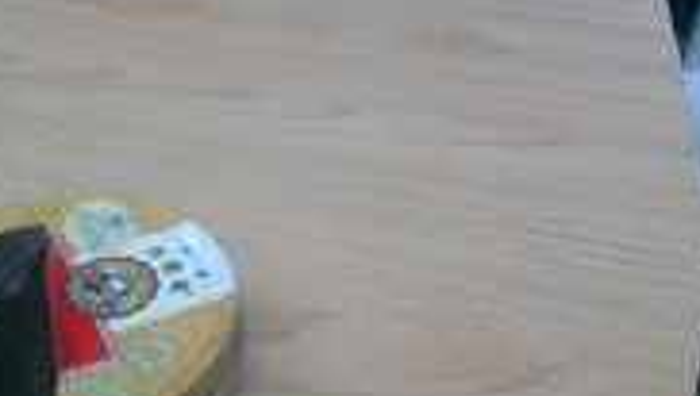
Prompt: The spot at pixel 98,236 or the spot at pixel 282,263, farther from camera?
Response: That would be the spot at pixel 282,263.

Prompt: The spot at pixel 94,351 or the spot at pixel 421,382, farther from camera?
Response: That would be the spot at pixel 421,382.

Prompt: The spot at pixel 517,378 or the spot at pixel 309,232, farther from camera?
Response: That would be the spot at pixel 309,232.

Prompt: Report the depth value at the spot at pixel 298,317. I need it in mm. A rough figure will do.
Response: Roughly 185 mm.

